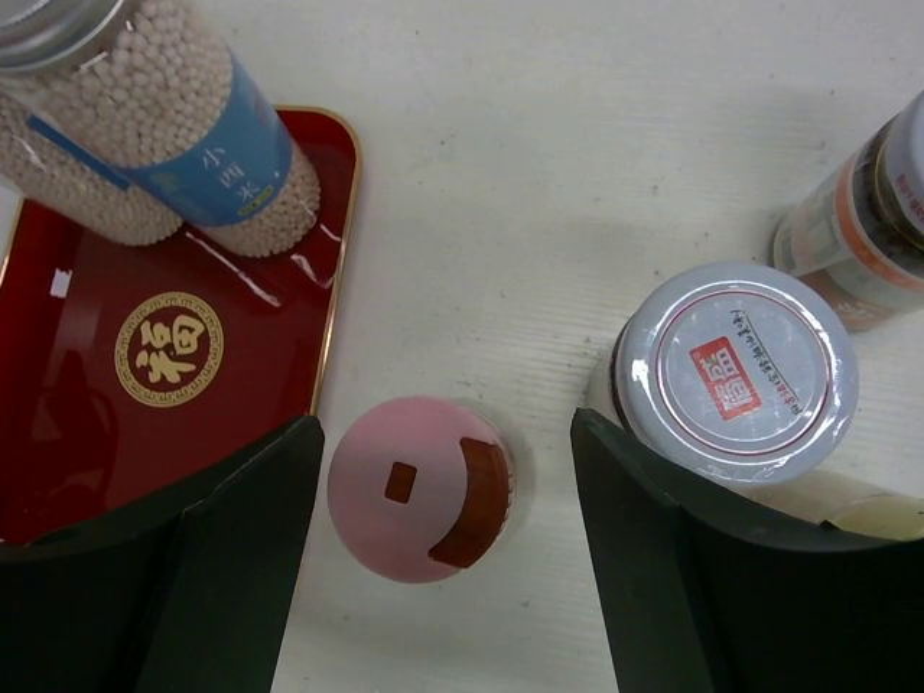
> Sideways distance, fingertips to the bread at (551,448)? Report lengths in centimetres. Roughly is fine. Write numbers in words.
Not visible
